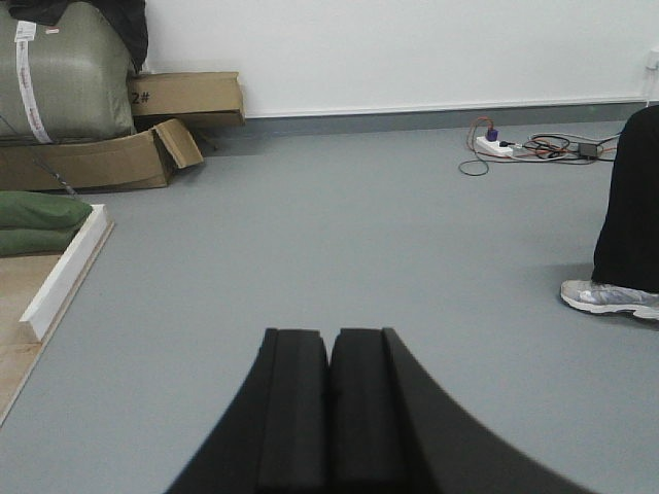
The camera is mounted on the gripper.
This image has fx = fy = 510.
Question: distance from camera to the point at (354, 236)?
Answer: About 1.86 metres.

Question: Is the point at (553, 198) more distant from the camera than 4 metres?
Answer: Nope

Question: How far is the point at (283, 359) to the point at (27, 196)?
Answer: Roughly 1.95 metres.

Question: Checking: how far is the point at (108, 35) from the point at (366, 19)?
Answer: It's about 1.15 metres.

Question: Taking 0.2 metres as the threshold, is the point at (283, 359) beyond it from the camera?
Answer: Nope

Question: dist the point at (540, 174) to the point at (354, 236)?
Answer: I get 0.97 metres.

